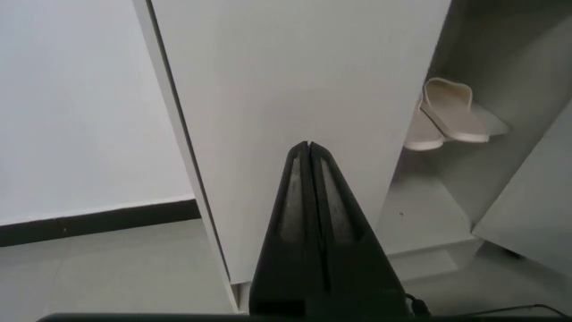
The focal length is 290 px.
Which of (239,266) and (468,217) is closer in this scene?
(239,266)

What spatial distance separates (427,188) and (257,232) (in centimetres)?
44.4

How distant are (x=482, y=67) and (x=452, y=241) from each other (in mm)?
327

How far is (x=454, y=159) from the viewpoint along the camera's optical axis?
62.0cm

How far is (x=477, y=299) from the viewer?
2.071 feet

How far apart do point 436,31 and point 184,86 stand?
222mm

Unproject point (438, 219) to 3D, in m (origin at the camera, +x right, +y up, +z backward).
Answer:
(0.315, -0.112, -0.601)

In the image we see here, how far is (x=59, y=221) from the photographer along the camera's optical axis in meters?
0.684

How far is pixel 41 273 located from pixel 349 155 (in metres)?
0.756

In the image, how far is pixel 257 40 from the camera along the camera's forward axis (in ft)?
0.742

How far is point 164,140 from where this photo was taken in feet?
1.980

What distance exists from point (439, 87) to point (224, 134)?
1.355 ft

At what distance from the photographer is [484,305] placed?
2.048ft

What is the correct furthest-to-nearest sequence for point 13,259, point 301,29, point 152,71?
point 13,259 → point 152,71 → point 301,29

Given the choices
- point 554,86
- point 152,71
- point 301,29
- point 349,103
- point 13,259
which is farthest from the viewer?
point 13,259

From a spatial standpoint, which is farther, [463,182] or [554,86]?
[463,182]

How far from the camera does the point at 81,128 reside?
0.555 metres

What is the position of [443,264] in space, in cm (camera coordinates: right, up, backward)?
(36.5, -22.7, -67.0)

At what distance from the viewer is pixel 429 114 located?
478 mm

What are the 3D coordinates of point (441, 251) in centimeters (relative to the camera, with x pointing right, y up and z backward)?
(37.0, -20.4, -68.8)

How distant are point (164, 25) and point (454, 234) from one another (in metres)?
0.608

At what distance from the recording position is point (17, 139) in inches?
21.58
